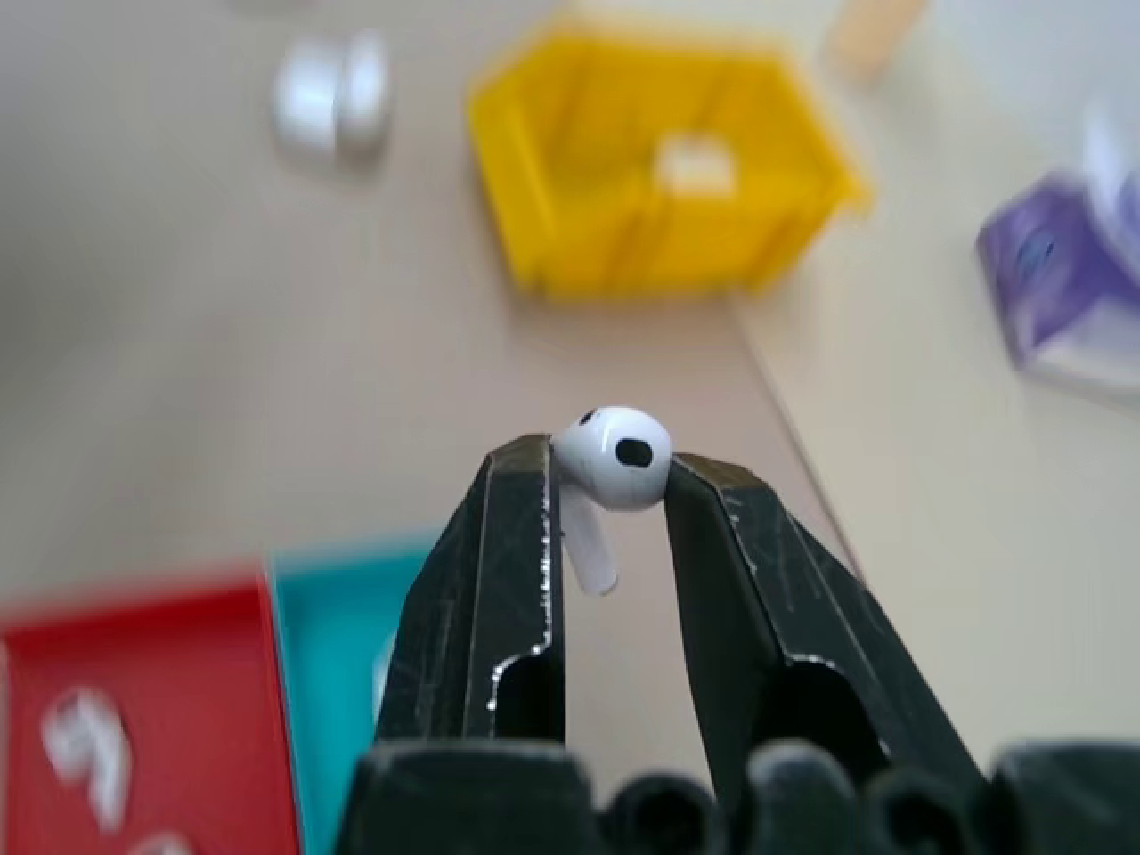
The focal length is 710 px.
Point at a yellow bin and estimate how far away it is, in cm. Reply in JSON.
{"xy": [654, 164], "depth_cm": 39.2}
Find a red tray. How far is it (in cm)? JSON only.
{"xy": [184, 659], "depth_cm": 21.9}
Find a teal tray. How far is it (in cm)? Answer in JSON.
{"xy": [339, 597], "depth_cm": 23.8}
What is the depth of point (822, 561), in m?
0.07
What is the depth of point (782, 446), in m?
0.34
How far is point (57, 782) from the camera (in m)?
0.20
